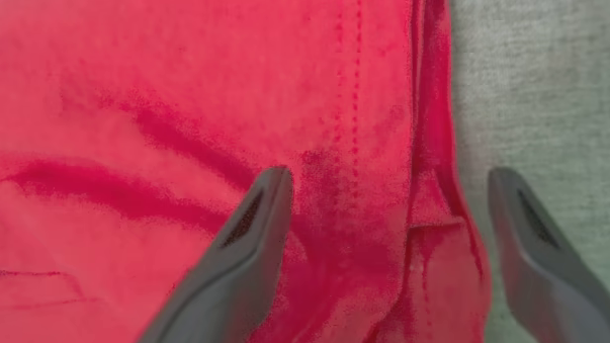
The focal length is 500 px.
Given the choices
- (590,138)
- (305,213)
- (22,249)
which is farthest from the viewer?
(22,249)

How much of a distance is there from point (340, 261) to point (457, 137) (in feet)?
0.132

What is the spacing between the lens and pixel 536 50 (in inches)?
3.95

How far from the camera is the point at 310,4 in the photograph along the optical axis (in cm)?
10.9

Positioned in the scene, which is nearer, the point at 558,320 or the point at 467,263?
the point at 558,320

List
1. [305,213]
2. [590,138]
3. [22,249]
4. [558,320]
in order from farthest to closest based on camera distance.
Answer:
1. [22,249]
2. [305,213]
3. [590,138]
4. [558,320]

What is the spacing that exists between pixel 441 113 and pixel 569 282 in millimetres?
48

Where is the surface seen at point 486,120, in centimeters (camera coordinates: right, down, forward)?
(4.1, -1.2, 10.7)

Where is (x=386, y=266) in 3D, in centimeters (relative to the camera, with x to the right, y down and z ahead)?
(1.9, 2.2, 11.3)

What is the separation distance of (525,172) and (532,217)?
0.023 metres

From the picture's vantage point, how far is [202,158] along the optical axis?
0.129 m

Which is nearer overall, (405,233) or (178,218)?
(405,233)

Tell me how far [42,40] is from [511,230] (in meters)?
0.123

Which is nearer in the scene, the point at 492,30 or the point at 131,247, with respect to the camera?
the point at 492,30

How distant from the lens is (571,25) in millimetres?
97

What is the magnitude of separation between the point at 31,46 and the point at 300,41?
7.3cm

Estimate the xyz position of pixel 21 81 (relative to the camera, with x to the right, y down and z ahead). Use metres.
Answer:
(-0.074, -0.024, 0.140)

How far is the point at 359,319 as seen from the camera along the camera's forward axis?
0.116 meters

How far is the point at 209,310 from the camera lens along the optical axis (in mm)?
76

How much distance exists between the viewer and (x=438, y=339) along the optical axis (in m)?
0.114

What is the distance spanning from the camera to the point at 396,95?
10.4 cm

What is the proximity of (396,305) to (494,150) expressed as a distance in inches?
1.70

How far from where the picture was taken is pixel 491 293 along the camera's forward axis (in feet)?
0.362
